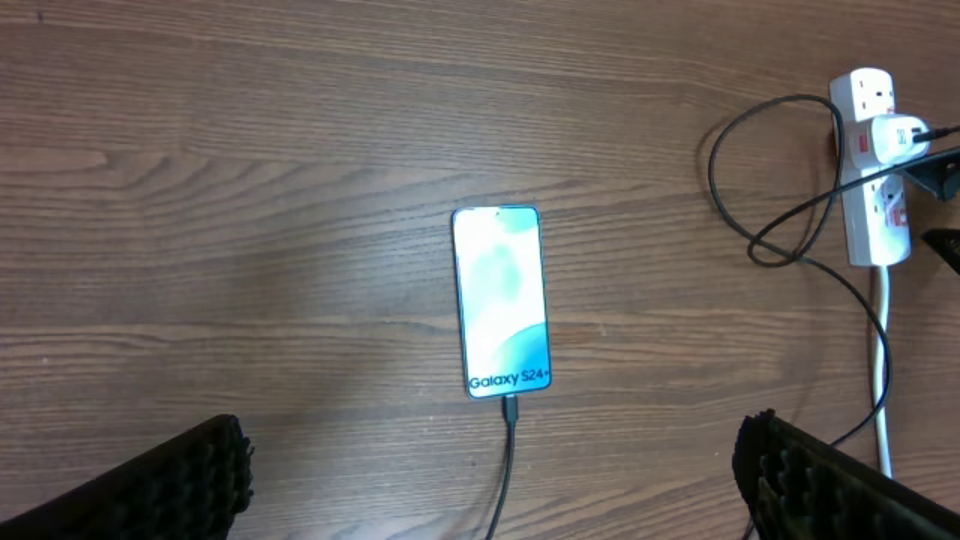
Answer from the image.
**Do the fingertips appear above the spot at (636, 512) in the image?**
Yes.

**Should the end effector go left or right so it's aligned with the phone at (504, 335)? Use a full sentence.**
To reach the phone at (504, 335), the hand has to go right.

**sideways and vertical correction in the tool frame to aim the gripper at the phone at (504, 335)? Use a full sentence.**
Aligning the claw with the phone at (504, 335) in gripper coordinates takes 2.0 centimetres to the right and 15.7 centimetres down.

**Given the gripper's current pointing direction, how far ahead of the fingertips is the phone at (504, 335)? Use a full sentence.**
Along the gripper's pointing direction, the phone at (504, 335) lies ahead of the fingertips by 27.4 centimetres.

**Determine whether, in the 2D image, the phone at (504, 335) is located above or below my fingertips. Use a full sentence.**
In the 2D image, the phone at (504, 335) is above the fingertips.

